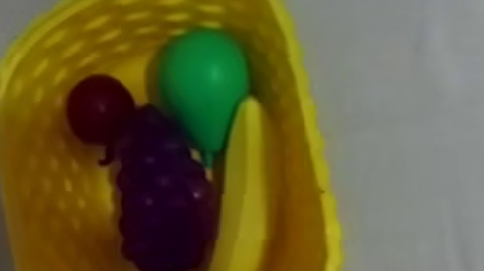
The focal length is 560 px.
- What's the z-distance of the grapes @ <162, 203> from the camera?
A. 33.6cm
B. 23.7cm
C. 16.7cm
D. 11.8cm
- A
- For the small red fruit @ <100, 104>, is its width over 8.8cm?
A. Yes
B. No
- B
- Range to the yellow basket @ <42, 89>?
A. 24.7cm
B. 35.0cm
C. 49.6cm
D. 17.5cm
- B
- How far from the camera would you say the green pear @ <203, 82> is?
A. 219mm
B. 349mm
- B
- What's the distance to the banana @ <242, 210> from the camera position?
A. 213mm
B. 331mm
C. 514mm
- B
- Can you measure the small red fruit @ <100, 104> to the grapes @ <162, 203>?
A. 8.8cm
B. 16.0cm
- A
